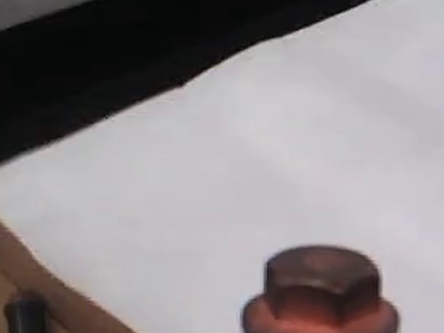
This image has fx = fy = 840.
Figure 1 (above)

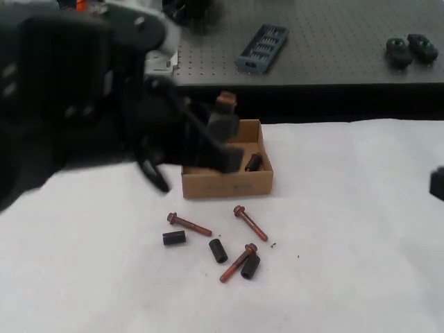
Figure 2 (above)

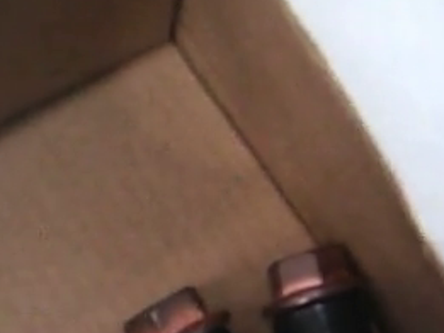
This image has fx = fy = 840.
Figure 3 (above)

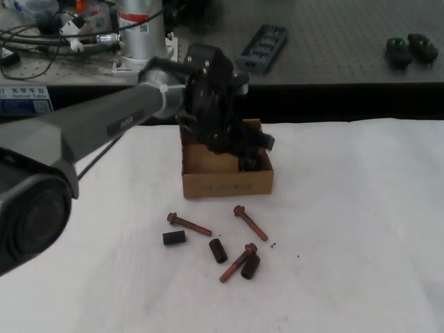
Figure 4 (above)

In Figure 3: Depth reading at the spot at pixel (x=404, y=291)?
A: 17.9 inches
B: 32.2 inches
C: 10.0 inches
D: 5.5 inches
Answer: D
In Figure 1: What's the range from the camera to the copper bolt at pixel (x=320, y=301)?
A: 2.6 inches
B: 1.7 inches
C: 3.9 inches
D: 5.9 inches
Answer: C
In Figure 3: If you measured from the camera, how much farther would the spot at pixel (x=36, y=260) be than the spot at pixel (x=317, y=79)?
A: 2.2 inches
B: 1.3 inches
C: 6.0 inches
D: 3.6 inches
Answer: B
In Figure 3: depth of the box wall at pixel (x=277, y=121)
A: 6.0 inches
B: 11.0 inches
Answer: A
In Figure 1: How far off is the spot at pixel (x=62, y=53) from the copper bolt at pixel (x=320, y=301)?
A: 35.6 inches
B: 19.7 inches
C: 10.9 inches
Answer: B
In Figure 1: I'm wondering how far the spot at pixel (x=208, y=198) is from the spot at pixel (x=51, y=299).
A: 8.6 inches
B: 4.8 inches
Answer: B
